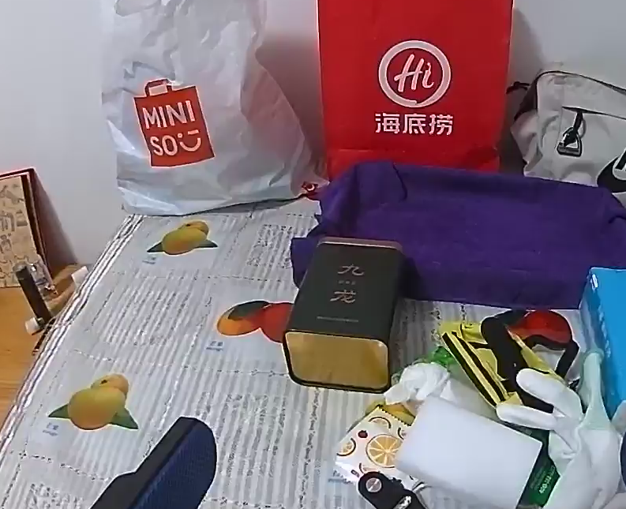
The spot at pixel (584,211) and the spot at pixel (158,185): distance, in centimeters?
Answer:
About 53.5cm apart.
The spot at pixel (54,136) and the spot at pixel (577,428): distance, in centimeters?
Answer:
About 86.4cm apart.
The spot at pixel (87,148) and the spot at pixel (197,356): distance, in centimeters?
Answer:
About 52.9cm apart.
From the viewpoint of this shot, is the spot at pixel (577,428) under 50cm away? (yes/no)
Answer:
Yes
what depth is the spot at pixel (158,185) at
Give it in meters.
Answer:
About 0.592m.
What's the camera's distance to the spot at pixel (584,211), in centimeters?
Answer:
That's 53.1cm.
